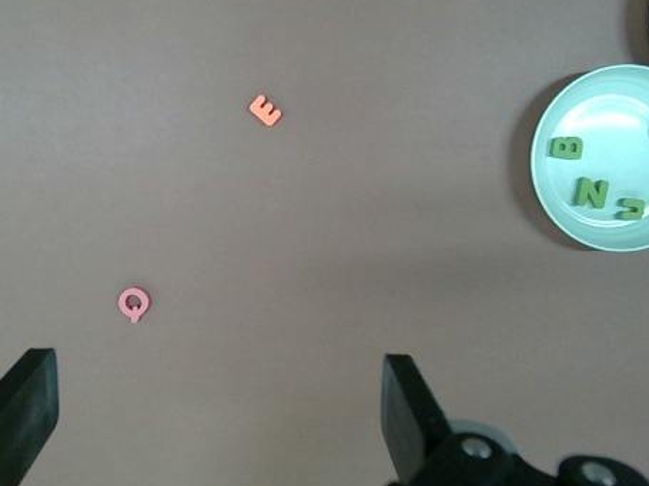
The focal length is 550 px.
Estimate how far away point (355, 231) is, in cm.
61.2
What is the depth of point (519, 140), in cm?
60.6
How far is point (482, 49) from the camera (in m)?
0.601
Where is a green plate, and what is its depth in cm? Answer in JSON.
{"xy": [619, 143], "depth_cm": 60.0}
